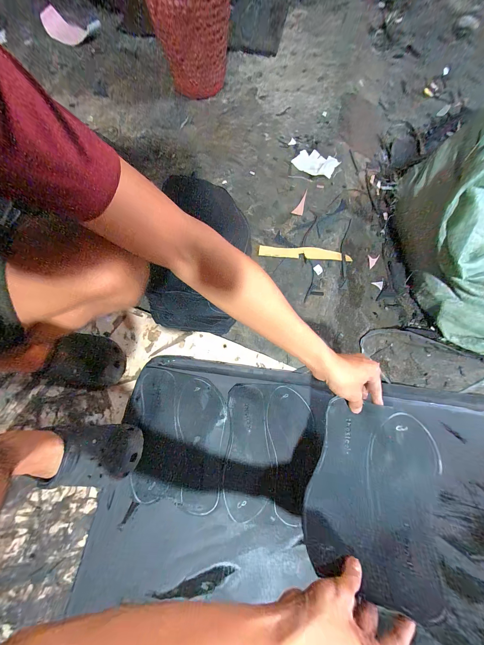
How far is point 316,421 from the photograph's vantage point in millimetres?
470

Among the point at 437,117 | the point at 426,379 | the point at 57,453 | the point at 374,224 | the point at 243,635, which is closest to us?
the point at 243,635

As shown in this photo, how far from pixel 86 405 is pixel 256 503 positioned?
413mm

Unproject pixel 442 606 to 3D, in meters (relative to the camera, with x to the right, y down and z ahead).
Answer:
(0.356, 0.504, 0.400)

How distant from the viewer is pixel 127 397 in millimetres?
500

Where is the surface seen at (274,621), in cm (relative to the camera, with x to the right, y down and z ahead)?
(3.4, 31.4, 23.7)

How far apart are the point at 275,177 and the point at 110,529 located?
946 millimetres

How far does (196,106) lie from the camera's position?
0.631m

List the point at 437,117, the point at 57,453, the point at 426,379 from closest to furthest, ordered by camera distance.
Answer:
the point at 57,453, the point at 426,379, the point at 437,117

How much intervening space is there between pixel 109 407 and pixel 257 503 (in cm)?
36.5

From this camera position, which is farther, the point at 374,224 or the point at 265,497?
the point at 374,224

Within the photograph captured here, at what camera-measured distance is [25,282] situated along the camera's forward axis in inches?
9.83

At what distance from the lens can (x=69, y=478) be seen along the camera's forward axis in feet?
1.396

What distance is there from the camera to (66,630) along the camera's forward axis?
19.9cm

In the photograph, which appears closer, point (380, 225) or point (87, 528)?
point (87, 528)

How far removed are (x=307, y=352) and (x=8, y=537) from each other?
67.1 centimetres

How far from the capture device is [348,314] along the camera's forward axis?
1.860 feet

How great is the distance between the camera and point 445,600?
400 millimetres

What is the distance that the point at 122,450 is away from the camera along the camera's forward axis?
1.465 ft

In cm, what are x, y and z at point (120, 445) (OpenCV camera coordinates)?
(-24.3, 24.6, 45.1)

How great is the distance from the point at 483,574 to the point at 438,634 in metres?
0.131

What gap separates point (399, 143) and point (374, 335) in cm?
79.6

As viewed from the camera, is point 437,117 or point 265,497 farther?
point 437,117
